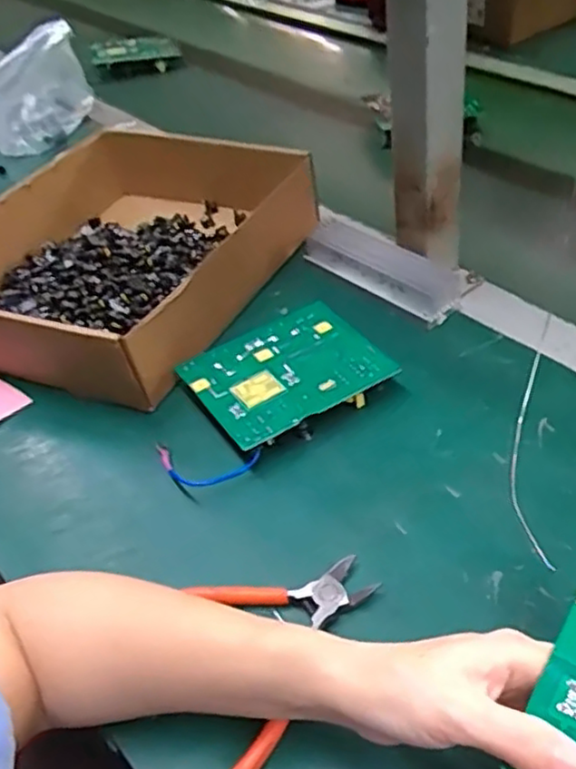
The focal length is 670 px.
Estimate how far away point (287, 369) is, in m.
0.487
